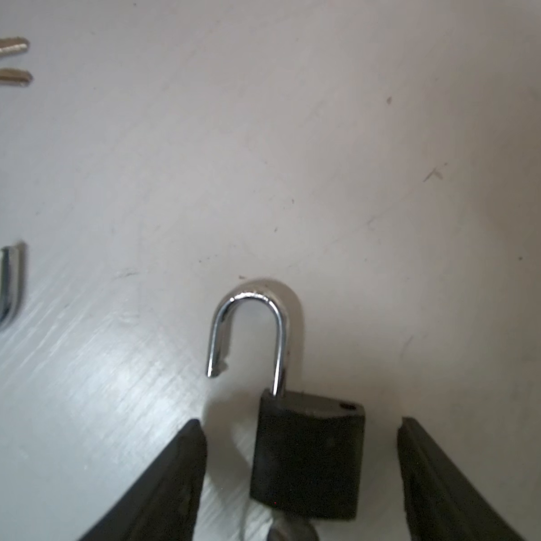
### Suppose the wrist-camera picture is spun 180 degrees. Of the padlock at column 304, row 481 or the silver shackle at column 250, row 291, which ends up closer to the image's bottom?
the silver shackle

### Trimming the image from the top edge downward, which of the silver shackle at column 250, row 291 or the padlock at column 304, row 481 stays visible longer?
the padlock

